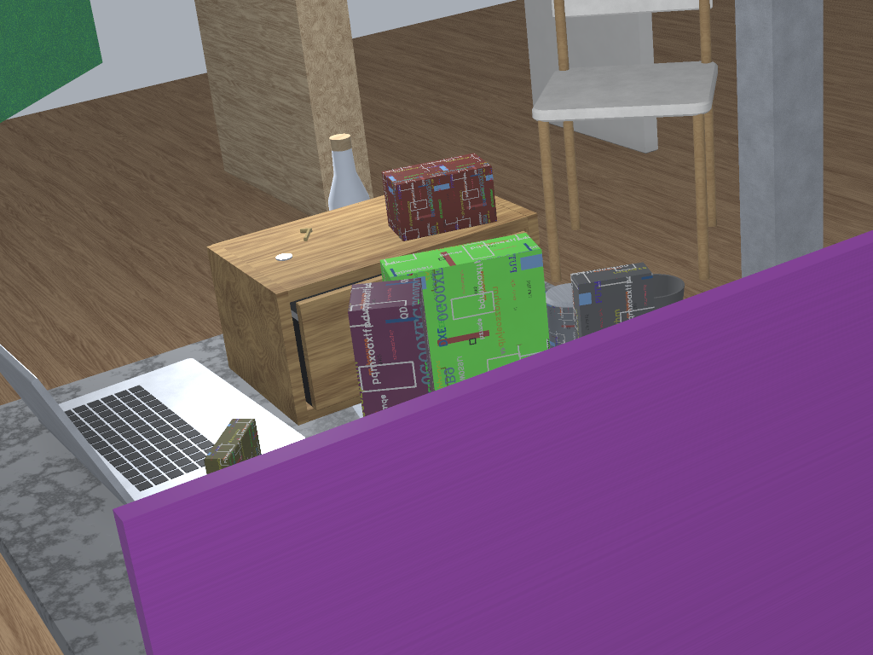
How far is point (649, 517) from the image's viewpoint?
3.812ft

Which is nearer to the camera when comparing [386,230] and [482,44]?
[386,230]

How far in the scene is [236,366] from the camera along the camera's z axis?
186.3 cm

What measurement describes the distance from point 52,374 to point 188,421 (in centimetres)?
188.3

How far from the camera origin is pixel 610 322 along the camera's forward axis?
1.593 meters

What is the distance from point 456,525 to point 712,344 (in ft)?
0.851

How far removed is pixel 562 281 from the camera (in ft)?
12.122

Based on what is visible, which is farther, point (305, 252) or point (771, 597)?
point (305, 252)

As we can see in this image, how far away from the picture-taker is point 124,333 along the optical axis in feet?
12.129

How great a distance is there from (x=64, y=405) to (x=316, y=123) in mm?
2447

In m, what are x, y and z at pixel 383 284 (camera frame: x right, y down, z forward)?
(-0.053, -0.043, 1.412)

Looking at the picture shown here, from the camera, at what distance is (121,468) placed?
1640mm

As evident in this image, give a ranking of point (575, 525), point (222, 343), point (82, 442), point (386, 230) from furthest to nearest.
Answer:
1. point (222, 343)
2. point (386, 230)
3. point (82, 442)
4. point (575, 525)

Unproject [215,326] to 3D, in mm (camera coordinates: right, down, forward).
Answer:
(-572, -3, 3672)

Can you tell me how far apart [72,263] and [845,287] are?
336.0 centimetres

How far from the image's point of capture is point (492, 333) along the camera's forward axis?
1572 mm

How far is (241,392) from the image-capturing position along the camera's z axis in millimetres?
1793

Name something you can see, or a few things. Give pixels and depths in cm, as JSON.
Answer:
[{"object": "box", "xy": [439, 196], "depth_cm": 175.6}]
